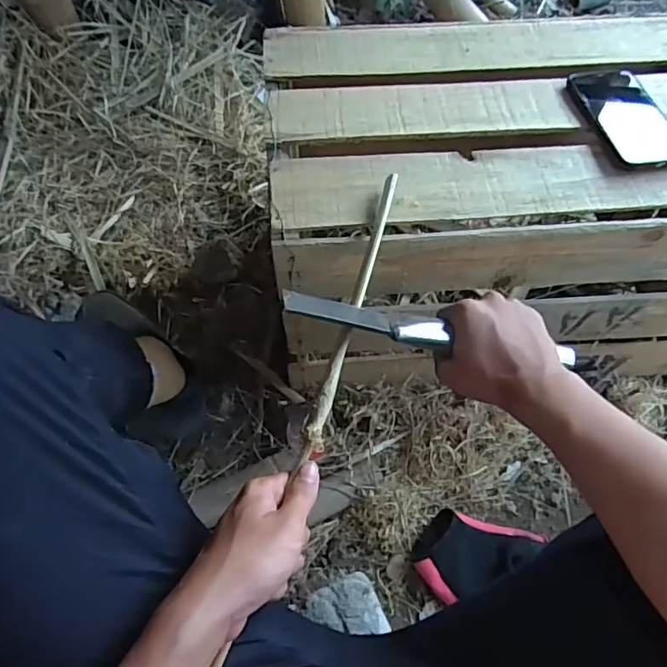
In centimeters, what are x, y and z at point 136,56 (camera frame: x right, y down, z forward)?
(-40.9, -57.8, 112.8)

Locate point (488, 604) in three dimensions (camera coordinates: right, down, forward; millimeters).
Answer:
(121, 212, 416)

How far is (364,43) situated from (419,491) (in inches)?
22.59

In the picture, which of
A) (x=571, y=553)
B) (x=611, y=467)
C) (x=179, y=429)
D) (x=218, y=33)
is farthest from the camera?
(x=218, y=33)

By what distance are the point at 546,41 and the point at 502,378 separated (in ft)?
1.61

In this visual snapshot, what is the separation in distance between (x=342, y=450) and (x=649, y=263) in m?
0.43

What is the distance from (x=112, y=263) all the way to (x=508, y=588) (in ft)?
2.56

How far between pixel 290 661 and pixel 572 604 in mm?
215

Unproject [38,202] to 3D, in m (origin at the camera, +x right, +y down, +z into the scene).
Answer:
(-0.522, -0.232, 0.960)

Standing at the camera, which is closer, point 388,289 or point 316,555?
point 388,289

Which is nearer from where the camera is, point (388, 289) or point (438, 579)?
point (388, 289)

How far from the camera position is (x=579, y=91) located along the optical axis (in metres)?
0.61

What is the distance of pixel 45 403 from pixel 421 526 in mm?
501

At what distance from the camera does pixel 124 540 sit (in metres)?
0.34

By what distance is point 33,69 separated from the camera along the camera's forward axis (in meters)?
1.07

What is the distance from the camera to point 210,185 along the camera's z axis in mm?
1020

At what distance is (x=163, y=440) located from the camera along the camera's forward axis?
2.547 feet

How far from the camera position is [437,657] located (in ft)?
1.33

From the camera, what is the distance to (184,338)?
89.6cm

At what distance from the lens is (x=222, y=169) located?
1036mm

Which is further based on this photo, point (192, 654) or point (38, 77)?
point (38, 77)

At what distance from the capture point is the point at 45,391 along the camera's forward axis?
1.097 feet

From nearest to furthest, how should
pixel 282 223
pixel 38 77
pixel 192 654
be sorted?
pixel 192 654, pixel 282 223, pixel 38 77
